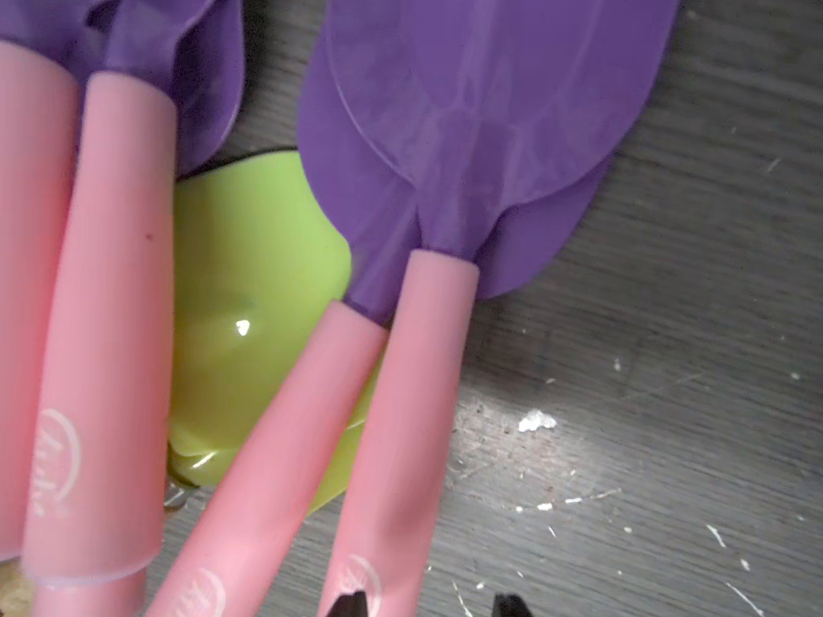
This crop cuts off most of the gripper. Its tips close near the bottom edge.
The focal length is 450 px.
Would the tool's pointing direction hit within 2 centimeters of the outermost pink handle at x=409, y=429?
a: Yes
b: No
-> b
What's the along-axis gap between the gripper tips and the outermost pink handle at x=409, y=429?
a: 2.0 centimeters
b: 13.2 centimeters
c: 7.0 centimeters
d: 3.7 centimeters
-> a
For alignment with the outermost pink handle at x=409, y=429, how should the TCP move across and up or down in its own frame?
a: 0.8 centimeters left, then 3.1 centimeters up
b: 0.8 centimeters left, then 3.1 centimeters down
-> a
